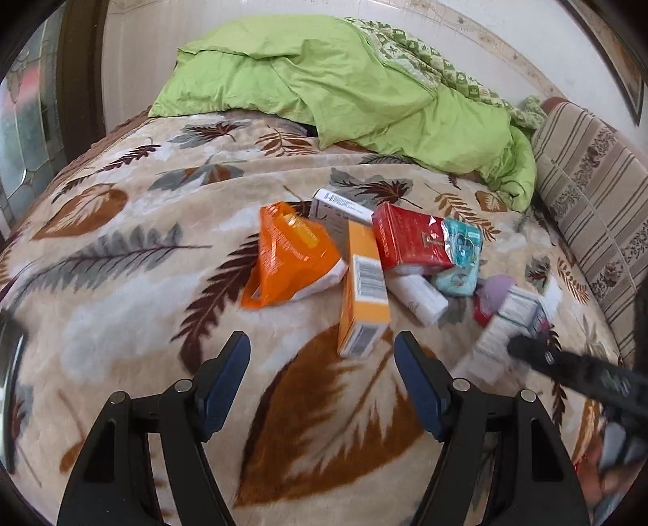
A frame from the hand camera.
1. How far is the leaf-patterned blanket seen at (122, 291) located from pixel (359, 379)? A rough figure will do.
199 millimetres
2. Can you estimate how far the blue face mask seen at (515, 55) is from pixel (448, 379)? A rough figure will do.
I can't answer that: there isn't a blue face mask in the photo.
